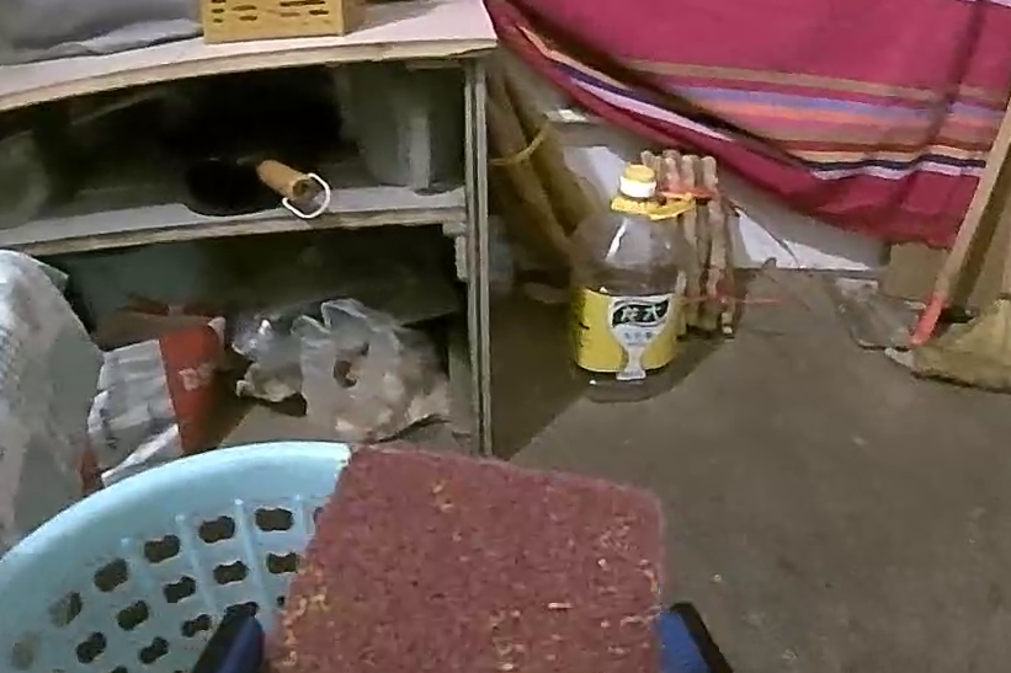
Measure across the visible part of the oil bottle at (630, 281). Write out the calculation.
True span: about 15.9 cm
Edge pixels: (573, 278), (684, 284)
Span in pixels = sqrt((684 - 573)^2 + (284 - 278)^2) = 111 px
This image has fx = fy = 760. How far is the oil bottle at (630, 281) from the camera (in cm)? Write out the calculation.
Depth = focal length * true span / span in pixels = 760 * 15.9 / 111 = 108.9 cm
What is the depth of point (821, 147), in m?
1.090
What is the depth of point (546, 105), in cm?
109.9
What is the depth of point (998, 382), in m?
1.098
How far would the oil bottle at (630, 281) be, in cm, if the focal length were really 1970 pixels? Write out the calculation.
Depth = focal length * true span / span in pixels = 1970 * 15.9 / 111 = 282.2 cm
